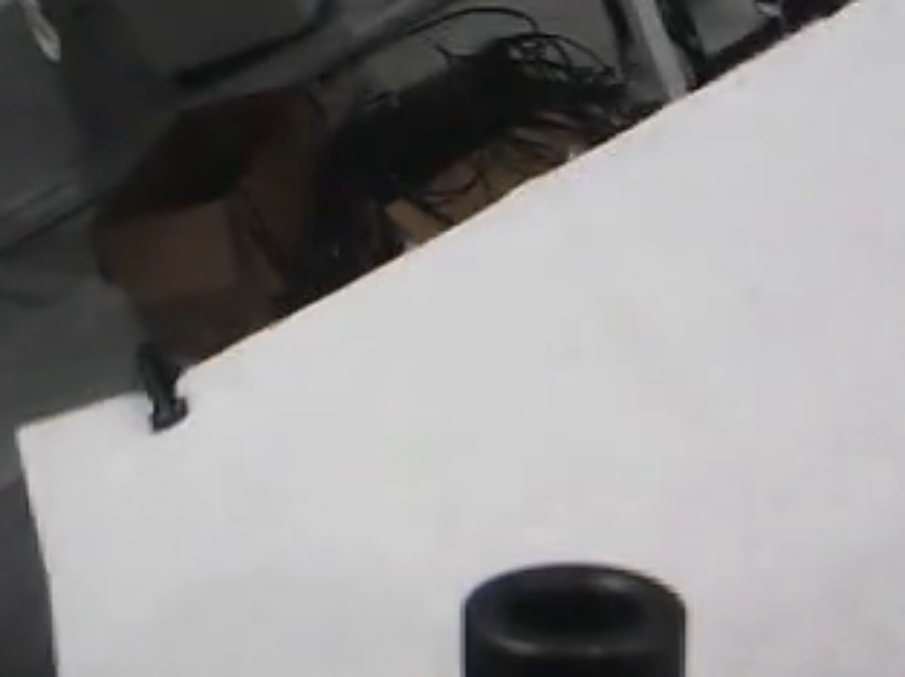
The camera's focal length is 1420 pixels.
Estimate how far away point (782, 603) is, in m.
0.52
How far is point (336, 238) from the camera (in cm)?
203.8
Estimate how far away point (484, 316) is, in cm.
73.3
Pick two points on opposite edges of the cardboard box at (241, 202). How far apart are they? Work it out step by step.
Actual size ≈ 40.1 cm
Edges: (139, 305), (323, 121)
Size in pixels = √((323 - 139)² + (305 - 121)²) = 260 px
